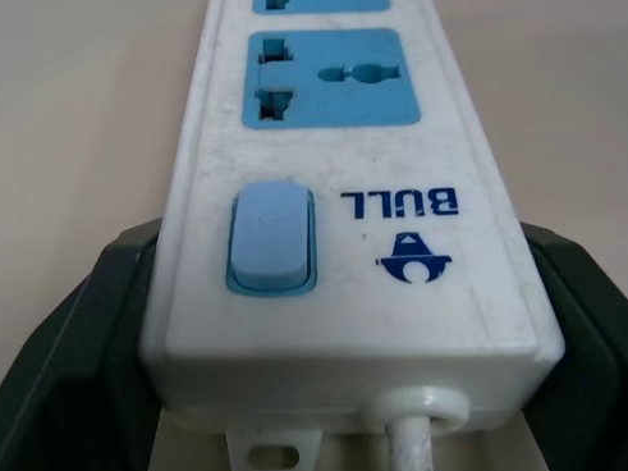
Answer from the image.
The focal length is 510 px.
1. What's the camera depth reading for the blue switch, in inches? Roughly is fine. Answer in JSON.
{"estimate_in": 3}
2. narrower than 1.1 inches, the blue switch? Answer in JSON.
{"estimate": true}
